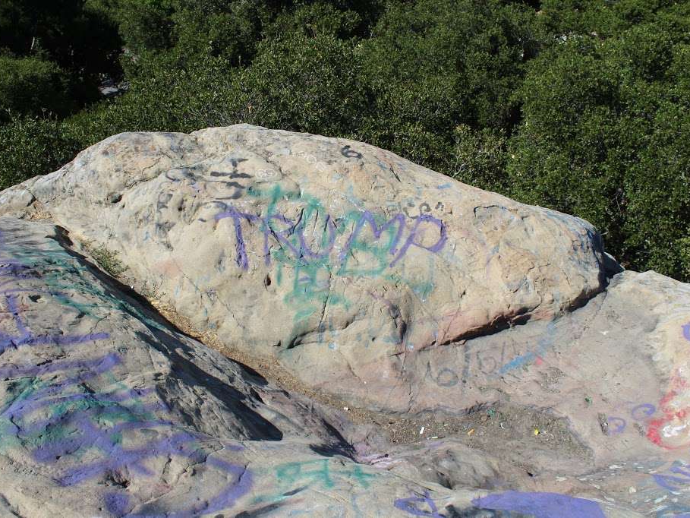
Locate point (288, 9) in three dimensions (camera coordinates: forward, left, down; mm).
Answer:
(24143, 2120, -9402)

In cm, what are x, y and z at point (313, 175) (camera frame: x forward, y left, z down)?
(759, 37, -99)

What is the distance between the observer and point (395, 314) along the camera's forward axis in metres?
7.07

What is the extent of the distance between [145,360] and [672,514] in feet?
14.6

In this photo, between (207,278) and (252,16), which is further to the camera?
(252,16)

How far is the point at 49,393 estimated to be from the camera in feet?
15.6

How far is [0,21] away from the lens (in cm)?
2477

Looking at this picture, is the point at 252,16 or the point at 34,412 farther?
the point at 252,16

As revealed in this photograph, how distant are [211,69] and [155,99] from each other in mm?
1556

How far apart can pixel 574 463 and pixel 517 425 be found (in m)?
0.66

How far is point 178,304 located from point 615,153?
29.5 feet

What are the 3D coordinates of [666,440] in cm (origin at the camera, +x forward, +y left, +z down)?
(626, -314, 176)

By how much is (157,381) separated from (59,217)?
13.1 ft

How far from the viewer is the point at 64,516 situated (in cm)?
404

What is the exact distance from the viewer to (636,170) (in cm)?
1176

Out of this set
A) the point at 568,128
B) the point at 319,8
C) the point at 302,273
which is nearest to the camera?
the point at 302,273

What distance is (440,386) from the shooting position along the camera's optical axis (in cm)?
694

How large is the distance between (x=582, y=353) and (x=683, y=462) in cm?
151

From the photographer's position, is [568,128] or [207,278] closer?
[207,278]

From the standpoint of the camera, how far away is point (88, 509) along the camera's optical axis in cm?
412

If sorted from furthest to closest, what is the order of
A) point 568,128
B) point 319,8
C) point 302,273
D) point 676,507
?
1. point 319,8
2. point 568,128
3. point 302,273
4. point 676,507

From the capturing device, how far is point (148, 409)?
4947mm

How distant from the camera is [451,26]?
2149cm
